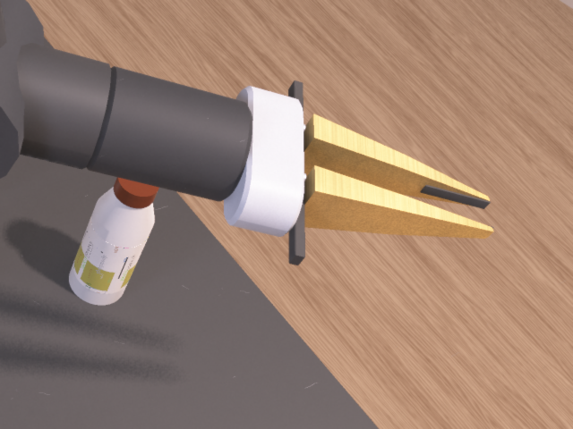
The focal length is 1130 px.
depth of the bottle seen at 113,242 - 31.7 in
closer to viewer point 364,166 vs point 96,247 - point 364,166
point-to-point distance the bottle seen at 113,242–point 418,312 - 48.0 in
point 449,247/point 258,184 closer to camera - point 258,184
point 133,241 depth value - 31.7 in
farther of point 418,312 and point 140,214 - point 418,312
